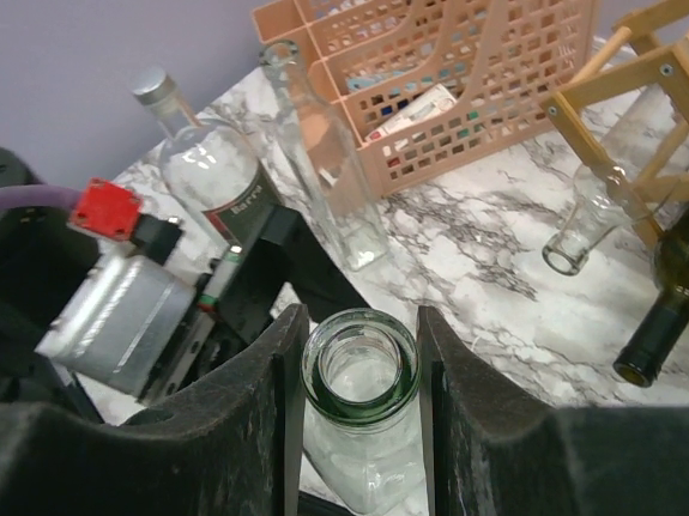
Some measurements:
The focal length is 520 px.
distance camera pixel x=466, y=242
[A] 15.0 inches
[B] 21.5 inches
[B]
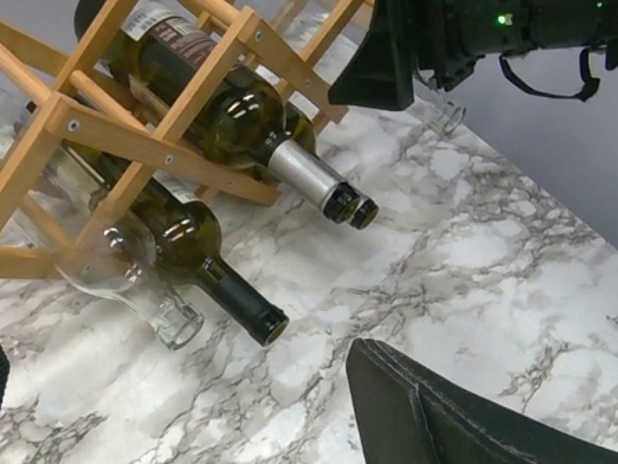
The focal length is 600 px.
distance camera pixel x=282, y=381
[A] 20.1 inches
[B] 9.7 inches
[A]
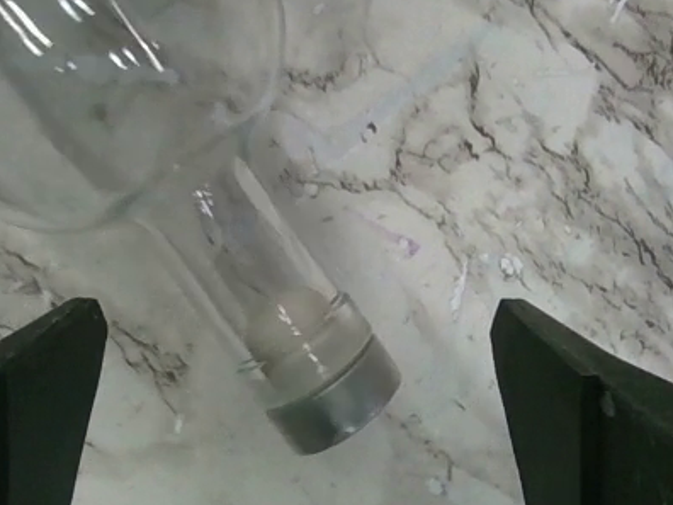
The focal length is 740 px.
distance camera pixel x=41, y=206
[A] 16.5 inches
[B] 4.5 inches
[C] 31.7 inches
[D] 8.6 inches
[D]
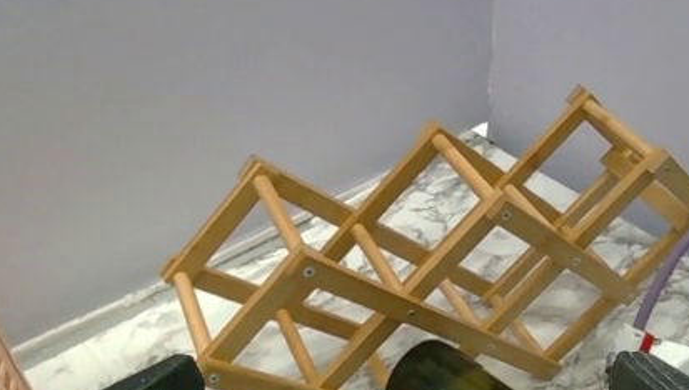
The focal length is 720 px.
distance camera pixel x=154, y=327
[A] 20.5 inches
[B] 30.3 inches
[B]
